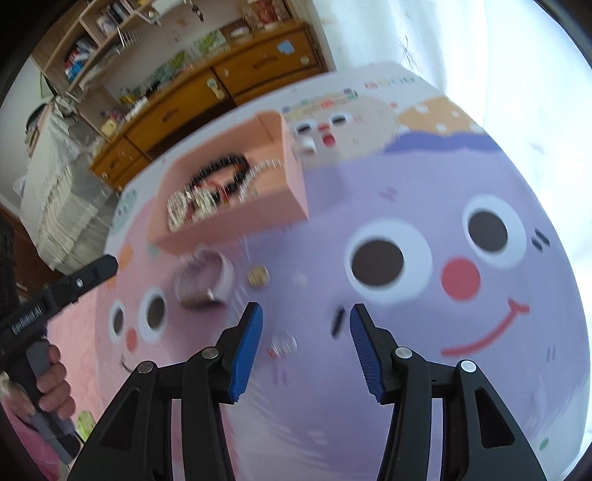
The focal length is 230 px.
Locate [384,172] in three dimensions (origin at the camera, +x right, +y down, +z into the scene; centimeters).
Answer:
(7.4, -7.7, 19.4)

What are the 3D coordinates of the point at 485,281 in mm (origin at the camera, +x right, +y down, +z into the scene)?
(136, 20, 130)

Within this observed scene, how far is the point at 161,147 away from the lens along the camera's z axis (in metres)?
0.786

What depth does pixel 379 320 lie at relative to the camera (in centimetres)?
14.9

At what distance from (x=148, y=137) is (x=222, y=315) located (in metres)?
0.978

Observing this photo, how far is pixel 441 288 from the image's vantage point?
0.465ft

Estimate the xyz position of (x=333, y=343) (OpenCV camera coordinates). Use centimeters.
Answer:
(2.0, 6.3, 15.3)

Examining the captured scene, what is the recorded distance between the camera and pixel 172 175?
25.5 centimetres

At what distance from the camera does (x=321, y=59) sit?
57.2 centimetres

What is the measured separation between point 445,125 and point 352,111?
119 millimetres

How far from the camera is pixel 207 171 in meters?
0.269

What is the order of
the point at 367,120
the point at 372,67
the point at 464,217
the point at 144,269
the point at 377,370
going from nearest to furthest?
the point at 377,370 → the point at 464,217 → the point at 367,120 → the point at 144,269 → the point at 372,67

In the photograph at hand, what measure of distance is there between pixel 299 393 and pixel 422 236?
0.497 ft

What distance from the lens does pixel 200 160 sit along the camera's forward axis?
26.1 cm

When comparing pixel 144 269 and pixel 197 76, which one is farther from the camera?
pixel 197 76

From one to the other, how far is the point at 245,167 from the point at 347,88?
0.202 metres

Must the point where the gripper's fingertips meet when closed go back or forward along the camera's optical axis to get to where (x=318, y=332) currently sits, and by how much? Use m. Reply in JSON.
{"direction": "forward", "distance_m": 0.030}

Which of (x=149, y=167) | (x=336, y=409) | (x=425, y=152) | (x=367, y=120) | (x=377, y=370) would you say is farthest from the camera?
(x=149, y=167)

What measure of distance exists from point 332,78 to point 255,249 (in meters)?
0.326

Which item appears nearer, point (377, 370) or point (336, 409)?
point (377, 370)

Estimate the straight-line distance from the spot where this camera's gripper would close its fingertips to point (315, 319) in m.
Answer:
0.038

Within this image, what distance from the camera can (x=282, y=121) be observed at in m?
0.195

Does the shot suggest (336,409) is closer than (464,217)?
Yes

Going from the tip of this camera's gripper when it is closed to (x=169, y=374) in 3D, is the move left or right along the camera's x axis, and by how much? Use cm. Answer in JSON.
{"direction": "left", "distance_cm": 5.2}

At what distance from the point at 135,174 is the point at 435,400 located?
131.0 centimetres

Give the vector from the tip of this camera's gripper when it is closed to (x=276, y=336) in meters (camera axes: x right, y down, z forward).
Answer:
(-0.023, 0.027, 0.039)

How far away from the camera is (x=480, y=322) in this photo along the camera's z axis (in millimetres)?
122
